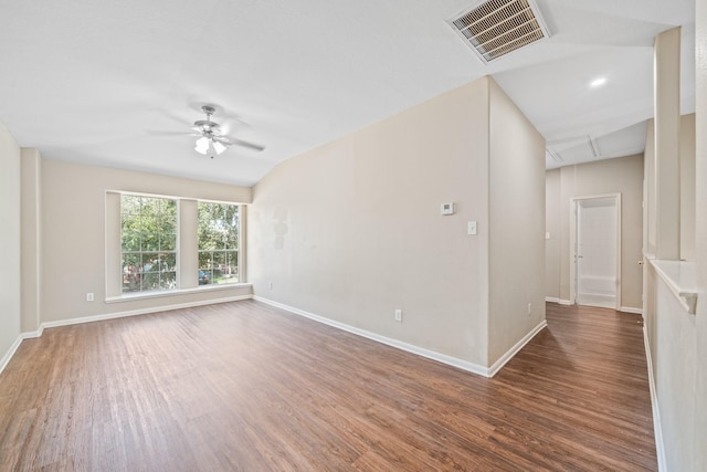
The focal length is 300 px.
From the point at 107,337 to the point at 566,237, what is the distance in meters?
7.51

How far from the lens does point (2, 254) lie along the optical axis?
3.05 m

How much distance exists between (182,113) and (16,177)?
2242 mm

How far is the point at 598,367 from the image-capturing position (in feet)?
9.43

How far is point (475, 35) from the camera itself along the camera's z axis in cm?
223

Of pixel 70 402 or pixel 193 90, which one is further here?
pixel 193 90

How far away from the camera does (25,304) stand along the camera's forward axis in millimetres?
3824

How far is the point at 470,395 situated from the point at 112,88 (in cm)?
414

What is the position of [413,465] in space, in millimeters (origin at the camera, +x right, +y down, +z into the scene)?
(338, 1290, 1671)

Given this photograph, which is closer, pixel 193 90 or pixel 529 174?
pixel 193 90

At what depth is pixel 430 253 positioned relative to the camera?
3.15 metres

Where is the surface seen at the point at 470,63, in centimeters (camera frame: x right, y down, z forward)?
(100, -148, 256)

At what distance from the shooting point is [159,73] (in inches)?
103

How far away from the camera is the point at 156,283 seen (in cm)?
541

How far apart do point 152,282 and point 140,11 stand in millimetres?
4696

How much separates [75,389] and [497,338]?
376cm

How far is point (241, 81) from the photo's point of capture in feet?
9.14

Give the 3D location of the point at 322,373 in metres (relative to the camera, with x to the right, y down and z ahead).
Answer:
(-0.30, 1.30, 2.82)

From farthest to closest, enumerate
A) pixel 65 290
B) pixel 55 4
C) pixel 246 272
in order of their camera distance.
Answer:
pixel 246 272, pixel 65 290, pixel 55 4

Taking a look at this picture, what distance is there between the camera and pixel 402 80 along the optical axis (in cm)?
283

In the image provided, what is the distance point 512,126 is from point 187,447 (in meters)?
3.92

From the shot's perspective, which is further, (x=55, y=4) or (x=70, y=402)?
(x=70, y=402)

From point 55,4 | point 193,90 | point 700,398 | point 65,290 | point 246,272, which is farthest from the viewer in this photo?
point 246,272
